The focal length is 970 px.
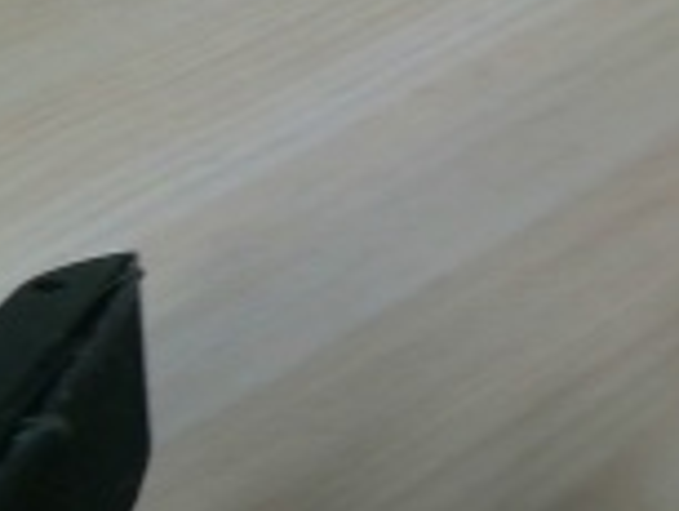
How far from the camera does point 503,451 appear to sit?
0.422ft

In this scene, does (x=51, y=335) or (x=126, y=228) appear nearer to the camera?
(x=51, y=335)

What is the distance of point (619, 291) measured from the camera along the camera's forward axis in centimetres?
13.7

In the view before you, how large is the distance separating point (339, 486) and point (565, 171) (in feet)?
0.189

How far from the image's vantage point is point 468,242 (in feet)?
0.460

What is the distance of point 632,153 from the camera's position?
0.145m

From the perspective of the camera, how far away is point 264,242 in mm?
141

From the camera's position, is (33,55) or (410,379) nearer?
(410,379)

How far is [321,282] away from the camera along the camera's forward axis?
5.46 inches

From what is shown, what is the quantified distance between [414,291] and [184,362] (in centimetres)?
3.4

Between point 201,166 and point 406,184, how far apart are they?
0.100 feet

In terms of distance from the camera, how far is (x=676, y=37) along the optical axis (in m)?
0.153

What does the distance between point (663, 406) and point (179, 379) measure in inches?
2.63

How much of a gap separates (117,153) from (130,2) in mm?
27

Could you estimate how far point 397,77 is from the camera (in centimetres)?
15.1

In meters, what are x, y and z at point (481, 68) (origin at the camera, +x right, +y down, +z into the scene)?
(0.023, -0.029, 0.151)

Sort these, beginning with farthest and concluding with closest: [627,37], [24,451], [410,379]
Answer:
[627,37], [410,379], [24,451]

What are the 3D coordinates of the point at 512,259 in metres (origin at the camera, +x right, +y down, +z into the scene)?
(0.025, 0.001, 0.139)

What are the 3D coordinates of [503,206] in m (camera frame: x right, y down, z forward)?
(0.025, -0.007, 0.142)

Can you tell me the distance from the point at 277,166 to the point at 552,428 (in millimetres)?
55

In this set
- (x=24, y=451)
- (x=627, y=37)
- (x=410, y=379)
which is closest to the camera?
(x=24, y=451)

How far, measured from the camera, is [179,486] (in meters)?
0.129

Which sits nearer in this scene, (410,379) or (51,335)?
(51,335)
